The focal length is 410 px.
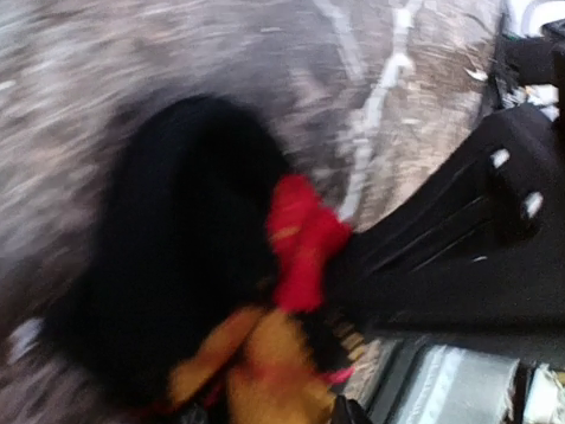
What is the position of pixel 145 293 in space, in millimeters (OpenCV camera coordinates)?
(-28, 17, 80)

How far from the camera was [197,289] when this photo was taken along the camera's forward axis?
0.293ft

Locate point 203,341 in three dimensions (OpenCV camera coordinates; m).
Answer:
(-0.018, 0.030, 0.088)

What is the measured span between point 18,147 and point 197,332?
2.19 inches

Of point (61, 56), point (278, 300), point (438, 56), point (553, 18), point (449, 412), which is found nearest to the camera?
point (61, 56)

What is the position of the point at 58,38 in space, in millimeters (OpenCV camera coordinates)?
(-47, -37, 72)

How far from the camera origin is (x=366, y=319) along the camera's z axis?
0.105 metres

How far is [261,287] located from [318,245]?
2.2 cm

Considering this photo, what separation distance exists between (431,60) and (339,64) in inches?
4.27

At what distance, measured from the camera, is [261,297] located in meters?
0.099

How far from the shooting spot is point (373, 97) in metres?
0.168

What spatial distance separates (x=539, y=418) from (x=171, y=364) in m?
1.015

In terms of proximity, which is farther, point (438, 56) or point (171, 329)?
point (438, 56)

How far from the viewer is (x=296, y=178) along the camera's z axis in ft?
0.391

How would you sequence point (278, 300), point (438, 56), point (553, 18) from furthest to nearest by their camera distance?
point (553, 18) → point (438, 56) → point (278, 300)

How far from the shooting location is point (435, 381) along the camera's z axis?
23.6 cm

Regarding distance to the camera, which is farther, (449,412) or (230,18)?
(449,412)

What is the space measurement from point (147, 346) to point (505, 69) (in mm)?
421

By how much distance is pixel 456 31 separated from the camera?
0.883 ft

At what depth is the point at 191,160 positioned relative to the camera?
0.088 m

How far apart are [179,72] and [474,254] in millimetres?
97

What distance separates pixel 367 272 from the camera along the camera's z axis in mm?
110

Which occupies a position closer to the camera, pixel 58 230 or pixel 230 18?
pixel 58 230
